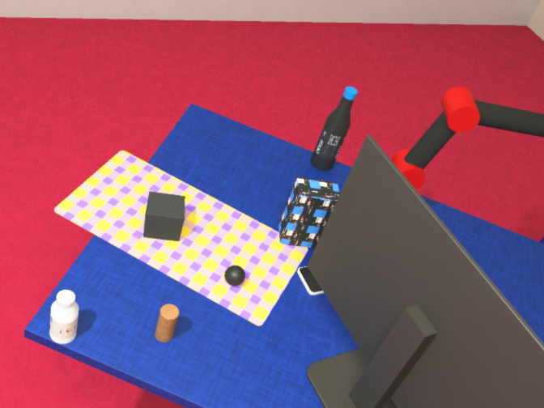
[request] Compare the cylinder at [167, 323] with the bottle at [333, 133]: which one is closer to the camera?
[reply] the cylinder
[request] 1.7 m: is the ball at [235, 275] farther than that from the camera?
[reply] nope
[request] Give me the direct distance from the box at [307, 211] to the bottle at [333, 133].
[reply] 0.29 m
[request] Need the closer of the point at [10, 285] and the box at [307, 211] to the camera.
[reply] the box at [307, 211]
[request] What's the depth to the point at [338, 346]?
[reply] 1.34 m
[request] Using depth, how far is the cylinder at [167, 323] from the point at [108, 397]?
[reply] 1.05 m
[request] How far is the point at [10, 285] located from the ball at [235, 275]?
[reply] 1.28 m
